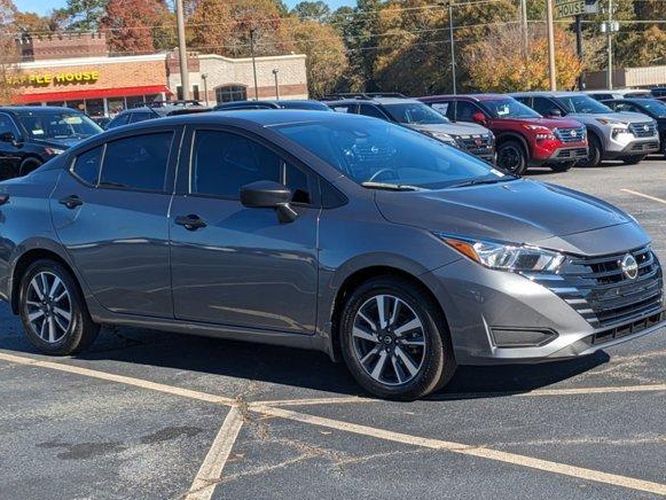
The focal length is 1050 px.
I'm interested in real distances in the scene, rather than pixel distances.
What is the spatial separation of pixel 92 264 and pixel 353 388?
82.4 inches

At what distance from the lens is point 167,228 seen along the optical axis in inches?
267

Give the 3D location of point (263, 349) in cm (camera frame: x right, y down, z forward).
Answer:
(-51, 72, 759)

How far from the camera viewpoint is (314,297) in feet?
20.2

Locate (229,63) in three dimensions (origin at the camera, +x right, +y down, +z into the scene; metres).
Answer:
(-7.72, -13.94, 78.19)

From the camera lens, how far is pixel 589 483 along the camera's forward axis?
4654mm

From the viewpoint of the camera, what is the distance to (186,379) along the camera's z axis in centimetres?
689

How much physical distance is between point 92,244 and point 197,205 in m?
0.96

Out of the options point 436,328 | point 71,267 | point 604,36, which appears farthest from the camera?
point 604,36

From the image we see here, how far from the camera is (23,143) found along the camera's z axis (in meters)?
19.9

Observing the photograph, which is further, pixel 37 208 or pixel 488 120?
pixel 488 120

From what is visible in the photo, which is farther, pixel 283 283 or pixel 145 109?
pixel 145 109

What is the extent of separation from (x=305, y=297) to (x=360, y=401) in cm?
69

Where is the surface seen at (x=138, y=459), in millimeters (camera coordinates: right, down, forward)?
(-992, 1065, 5318)

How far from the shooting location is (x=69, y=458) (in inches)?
212

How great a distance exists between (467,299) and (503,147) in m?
17.3

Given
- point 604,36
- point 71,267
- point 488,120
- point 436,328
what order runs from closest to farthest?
1. point 436,328
2. point 71,267
3. point 488,120
4. point 604,36

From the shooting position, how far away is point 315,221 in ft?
20.2

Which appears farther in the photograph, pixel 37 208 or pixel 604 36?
pixel 604 36

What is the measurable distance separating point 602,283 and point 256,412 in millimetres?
2080

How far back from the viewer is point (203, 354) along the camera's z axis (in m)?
7.55

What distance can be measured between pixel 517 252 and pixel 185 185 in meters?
2.35

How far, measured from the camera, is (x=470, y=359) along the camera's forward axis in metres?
5.72
